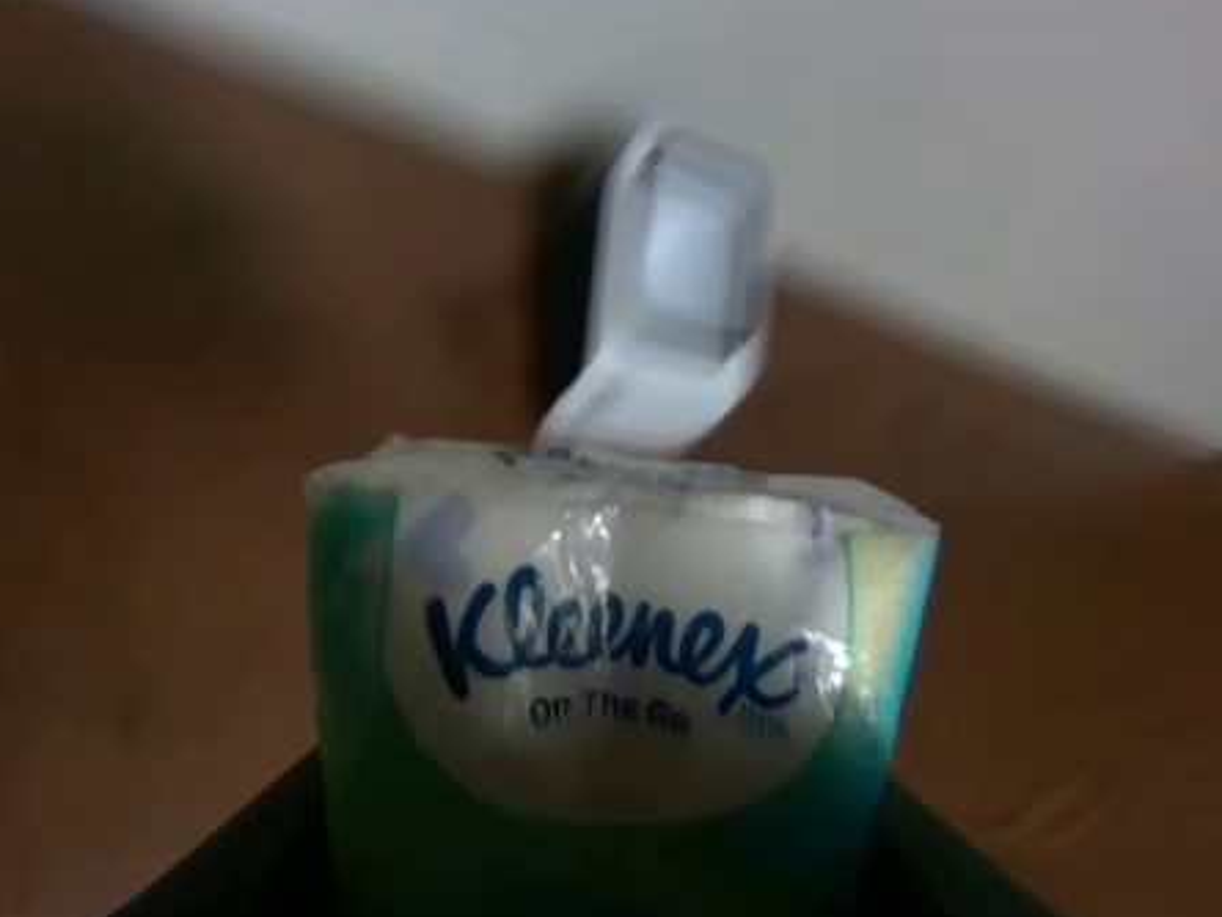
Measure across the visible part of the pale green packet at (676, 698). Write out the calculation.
Actual span ≈ 5.0 cm
Edge pixels: (320, 698), (901, 698)
Apparent span = 901 − 320 = 581 px
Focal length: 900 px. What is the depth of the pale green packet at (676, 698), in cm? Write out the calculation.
Depth = focal length × actual span / apparent span = 900 × 5.0 / 581 = 7.7 cm
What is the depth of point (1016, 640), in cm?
60.3
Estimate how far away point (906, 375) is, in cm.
61.6
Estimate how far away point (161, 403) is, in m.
0.32
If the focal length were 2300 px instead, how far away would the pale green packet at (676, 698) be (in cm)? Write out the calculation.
Depth = focal length × actual span / apparent span = 2300 × 5.0 / 581 = 19.8 cm
